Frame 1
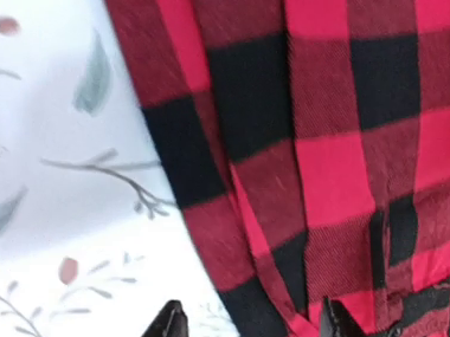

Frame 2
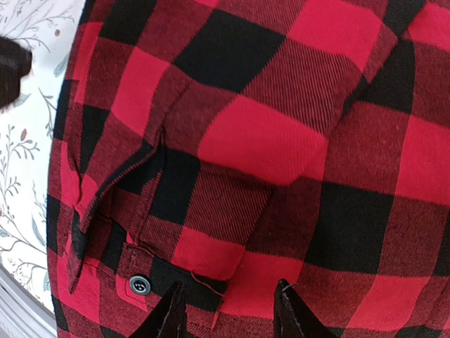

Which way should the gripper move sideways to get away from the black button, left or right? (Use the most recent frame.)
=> right
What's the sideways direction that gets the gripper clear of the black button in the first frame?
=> left
